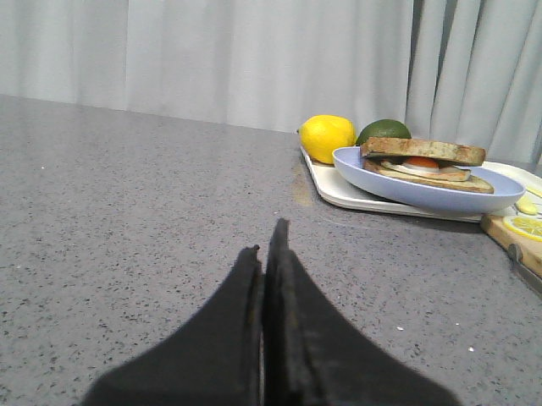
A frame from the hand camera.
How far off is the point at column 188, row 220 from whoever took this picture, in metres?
0.377 m
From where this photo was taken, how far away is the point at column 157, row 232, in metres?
0.348 m
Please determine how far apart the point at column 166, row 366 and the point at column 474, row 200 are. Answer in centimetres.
41.3 cm
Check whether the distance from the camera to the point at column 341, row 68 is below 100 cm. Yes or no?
yes
